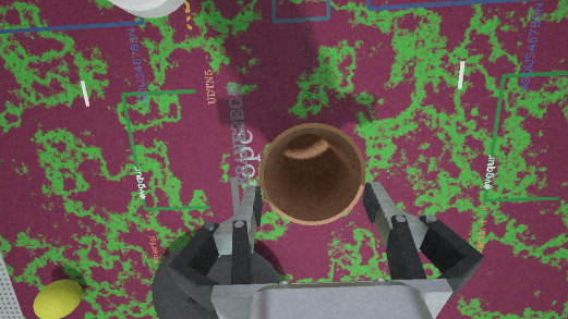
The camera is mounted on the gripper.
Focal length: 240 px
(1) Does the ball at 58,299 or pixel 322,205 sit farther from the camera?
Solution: The ball at 58,299
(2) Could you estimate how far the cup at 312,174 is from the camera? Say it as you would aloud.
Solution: Twenty-four centimetres
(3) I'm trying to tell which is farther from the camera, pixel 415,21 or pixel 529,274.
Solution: Pixel 529,274
